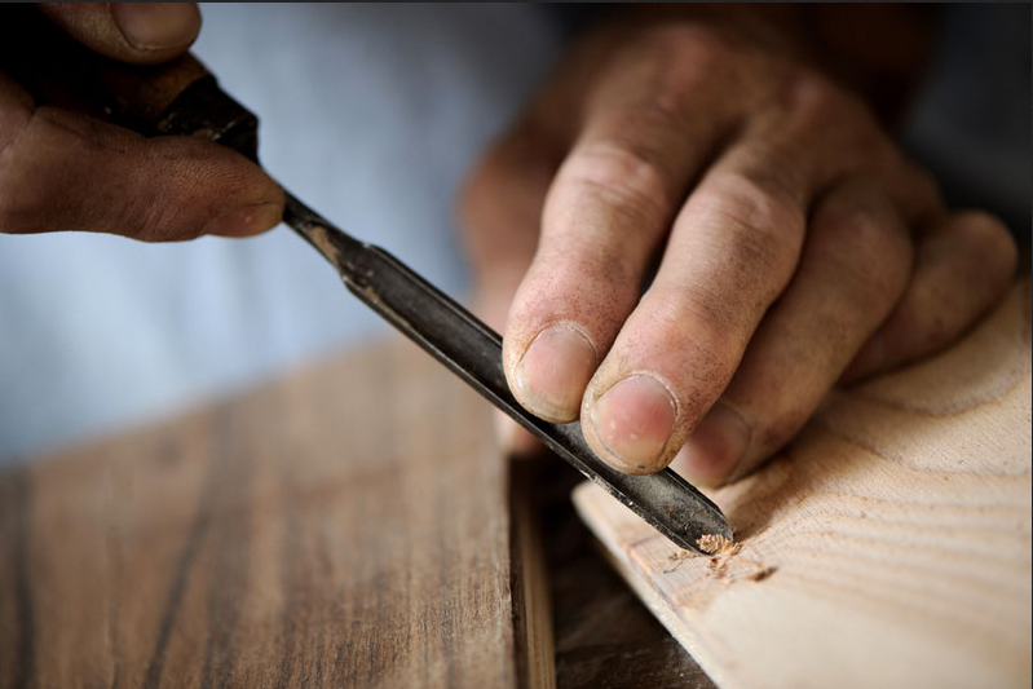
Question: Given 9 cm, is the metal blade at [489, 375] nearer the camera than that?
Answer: No

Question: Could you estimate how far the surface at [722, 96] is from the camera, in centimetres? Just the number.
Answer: 27.1

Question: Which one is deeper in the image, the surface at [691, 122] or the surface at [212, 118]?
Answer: surface at [691, 122]

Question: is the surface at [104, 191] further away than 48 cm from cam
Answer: No

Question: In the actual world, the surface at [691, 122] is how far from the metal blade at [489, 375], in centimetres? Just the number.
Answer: 8.4

